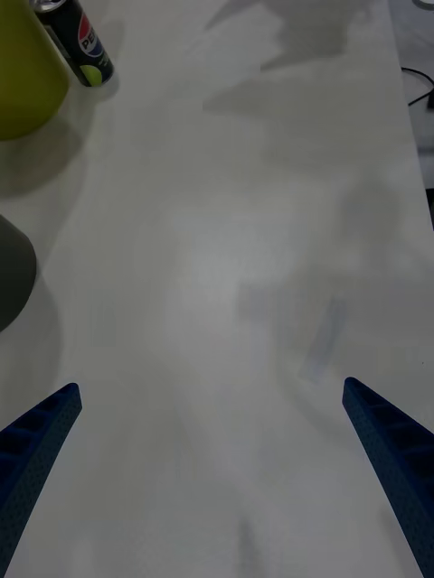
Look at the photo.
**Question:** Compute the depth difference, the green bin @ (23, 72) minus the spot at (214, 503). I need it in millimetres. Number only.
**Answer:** 127

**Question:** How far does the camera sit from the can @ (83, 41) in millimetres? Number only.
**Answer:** 434

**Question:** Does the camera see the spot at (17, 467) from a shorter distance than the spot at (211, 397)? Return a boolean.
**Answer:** true

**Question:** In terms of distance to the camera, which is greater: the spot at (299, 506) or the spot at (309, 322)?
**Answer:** spot at (309, 322)

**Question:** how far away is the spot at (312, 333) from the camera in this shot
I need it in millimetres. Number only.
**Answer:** 333

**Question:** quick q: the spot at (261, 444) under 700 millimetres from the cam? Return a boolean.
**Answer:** true

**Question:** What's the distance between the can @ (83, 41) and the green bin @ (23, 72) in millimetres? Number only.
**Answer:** 83

